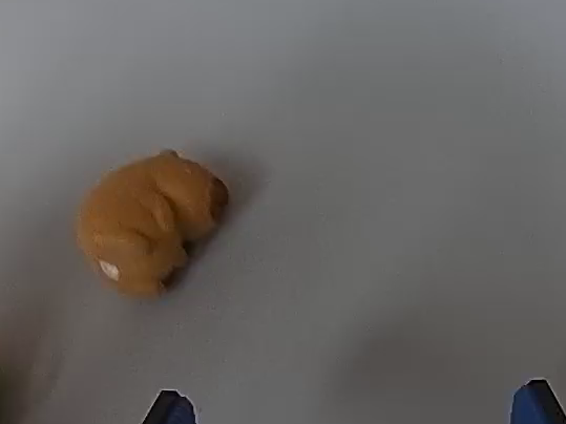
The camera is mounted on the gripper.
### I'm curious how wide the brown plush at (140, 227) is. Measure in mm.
Approx. 43 millimetres

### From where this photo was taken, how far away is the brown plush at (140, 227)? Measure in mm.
Approx. 172 millimetres

